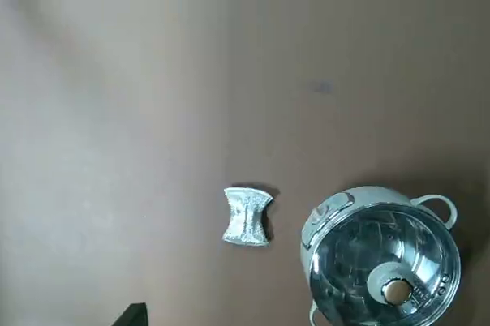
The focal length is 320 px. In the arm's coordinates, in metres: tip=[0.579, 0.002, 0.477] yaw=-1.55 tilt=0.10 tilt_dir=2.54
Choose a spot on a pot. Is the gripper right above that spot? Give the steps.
Pot: at (382, 268)
Spot straight below the gripper: (271, 176)
Offset right in the picture ≈ 0.171 m
Offset up in the picture ≈ -0.114 m
Picture right, in the arm's axes = (cos(yaw), sin(yaw)) = (cos(-1.55), sin(-1.55)) = (0.021, -1.000)
Picture up, in the arm's axes = (-sin(yaw), cos(yaw)) = (1.000, 0.021)
Move = offset right · picture right + offset up · picture up = 0.171 · (0.021, -1.000) + (-0.114) · (1.000, 0.021) = (-0.110, -0.173) m
Target = tip + move = (0.579, 0.002) + (-0.110, -0.173) = (0.469, -0.171) m
Distance to move = √((-0.110)² + (-0.173)²) = 0.205 m
Lined up (within 0.02 m)? 0.205 ≥ 0.02, so no
